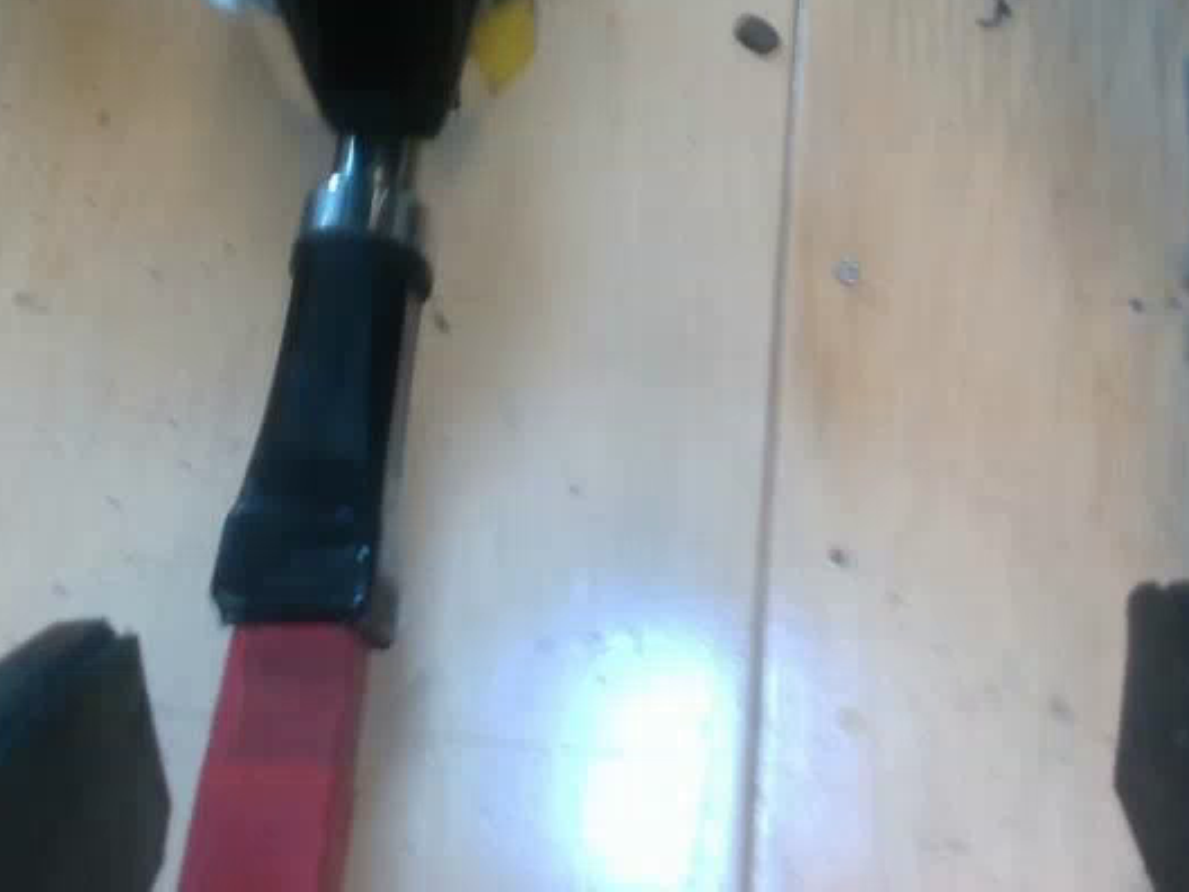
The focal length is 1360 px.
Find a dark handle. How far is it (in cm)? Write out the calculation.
Location: (336, 422)
Edge pixels: (287, 621), (356, 235)
Span in pixels = √((356 - 287)² + (621 - 235)²) = 392 px
Real span ≈ 7.3 cm
Distance from the camera = focal length × real span / span in pixels = 1360 × 7.3 / 392 = 25.3 cm
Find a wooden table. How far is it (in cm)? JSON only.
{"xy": [976, 375], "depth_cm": 32.7}
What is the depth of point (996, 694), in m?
0.299
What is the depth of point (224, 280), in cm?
33.8
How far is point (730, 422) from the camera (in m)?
0.323
